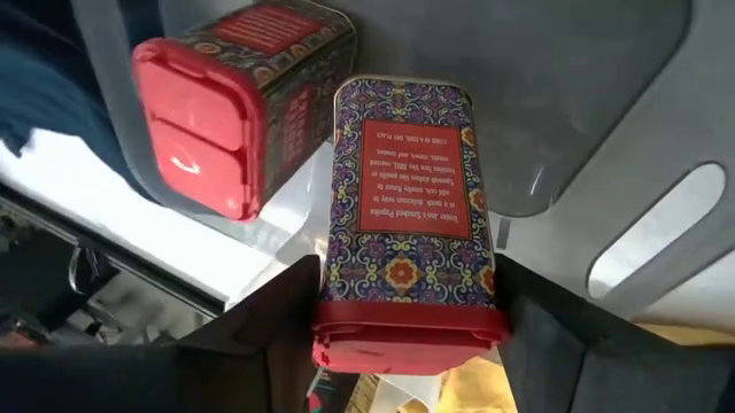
> What's the depth of the red tin at 404,218 in this frame (inches)? Digits only.
3.7
> camera to the point at 109,57 distance pls
(Unit: inches) Digits only.
8.5
> Is the point at 462,80 further away from the camera than the point at 56,185? (yes/no)
No
> Seen from the camera, which is farther off, the point at 170,200 or the point at 713,109?
point at 170,200
> Estimate how far from the lens the point at 164,22 is. (Unit: inches) Digits only.
7.5
> Depth to the point at 487,162, please. (Unit: inches) Digits only.
7.2
